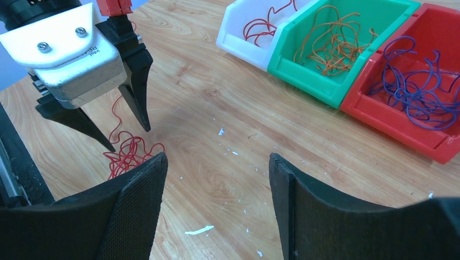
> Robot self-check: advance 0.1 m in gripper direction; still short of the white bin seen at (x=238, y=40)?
yes
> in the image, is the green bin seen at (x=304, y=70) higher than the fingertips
yes
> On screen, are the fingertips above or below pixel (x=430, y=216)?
above
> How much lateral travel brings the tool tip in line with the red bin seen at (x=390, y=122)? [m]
0.191 m right
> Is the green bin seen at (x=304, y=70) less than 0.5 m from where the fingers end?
yes
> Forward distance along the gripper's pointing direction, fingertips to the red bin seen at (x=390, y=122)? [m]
roughly 0.095 m
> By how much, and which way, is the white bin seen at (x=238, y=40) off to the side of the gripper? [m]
0.023 m right
